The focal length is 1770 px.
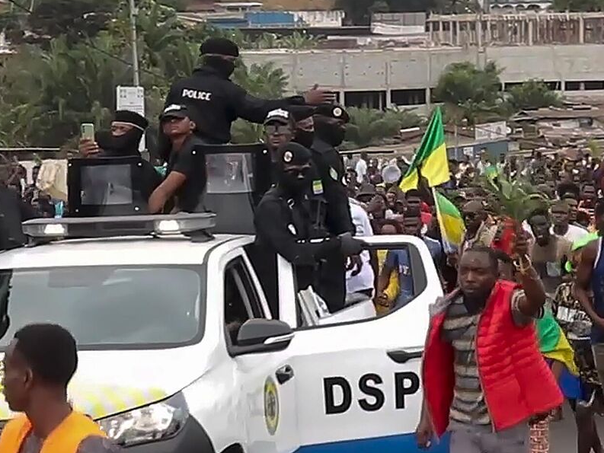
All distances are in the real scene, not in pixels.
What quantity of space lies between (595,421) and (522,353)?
15.8 ft

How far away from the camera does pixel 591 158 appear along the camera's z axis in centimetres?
4406

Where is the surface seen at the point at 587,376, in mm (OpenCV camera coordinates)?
(1950, 1028, 12336)

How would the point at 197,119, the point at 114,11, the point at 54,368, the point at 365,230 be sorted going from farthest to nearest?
1. the point at 114,11
2. the point at 365,230
3. the point at 197,119
4. the point at 54,368

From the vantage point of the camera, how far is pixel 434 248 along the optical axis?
15658 mm

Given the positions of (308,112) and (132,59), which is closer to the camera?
(308,112)

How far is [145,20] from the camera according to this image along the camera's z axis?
59.5 metres

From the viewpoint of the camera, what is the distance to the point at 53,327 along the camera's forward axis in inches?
183

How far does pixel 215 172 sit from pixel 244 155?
189 millimetres

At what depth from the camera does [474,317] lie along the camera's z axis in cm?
797

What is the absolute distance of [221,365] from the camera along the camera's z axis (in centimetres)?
790

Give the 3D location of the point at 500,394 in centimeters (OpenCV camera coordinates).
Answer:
(86, 74, 784)

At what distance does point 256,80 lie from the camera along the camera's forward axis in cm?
6585

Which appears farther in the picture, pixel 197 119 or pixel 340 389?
pixel 197 119

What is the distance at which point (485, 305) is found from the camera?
7.95 m

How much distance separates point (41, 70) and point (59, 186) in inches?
1348

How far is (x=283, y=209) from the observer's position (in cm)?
947

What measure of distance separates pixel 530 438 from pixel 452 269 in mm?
4373

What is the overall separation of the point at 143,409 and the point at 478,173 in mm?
22450

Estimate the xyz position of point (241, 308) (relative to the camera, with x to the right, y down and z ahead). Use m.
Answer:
(-0.29, 0.40, 8.65)

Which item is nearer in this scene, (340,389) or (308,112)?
(340,389)

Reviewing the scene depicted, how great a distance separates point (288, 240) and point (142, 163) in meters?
1.46

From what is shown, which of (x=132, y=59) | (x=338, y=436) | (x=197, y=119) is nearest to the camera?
(x=338, y=436)
